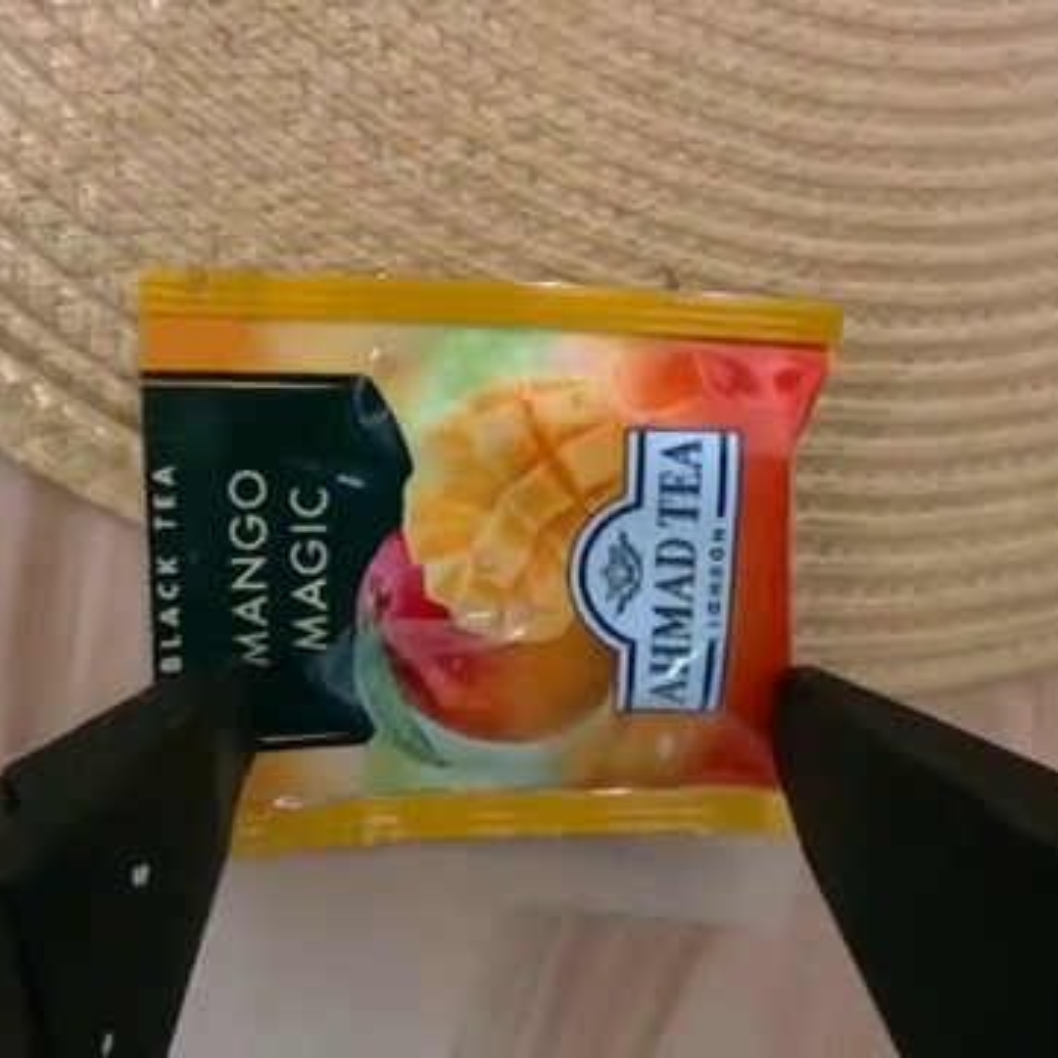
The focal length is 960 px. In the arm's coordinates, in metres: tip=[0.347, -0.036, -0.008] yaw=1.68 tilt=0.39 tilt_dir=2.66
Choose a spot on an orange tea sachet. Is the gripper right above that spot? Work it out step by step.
Orange tea sachet: pixel (480, 598)
Going straight down, the gripper lands at: (516, 703)
Offset right in the image ≈ -0.005 m
Offset up in the image ≈ 0.013 m
Image right, in the arm's axes = (cos(yaw), sin(yaw)) = (cos(1.68), sin(1.68)) = (-0.109, 0.994)
Image up, in the arm's axes = (-sin(yaw), cos(yaw)) = (-0.994, -0.109)
Move = offset right × image right + offset up × image up = -0.005 × (-0.109, 0.994) + 0.013 × (-0.994, -0.109) = (-0.012, -0.006) m
Goal = tip + move = (0.347, -0.036) + (-0.012, -0.006) = (0.335, -0.042) m
Distance to move = √((-0.012)² + (-0.006)²) = 0.013 m
Lined up (within 0.02 m)? 0.013 < 0.02, so yes
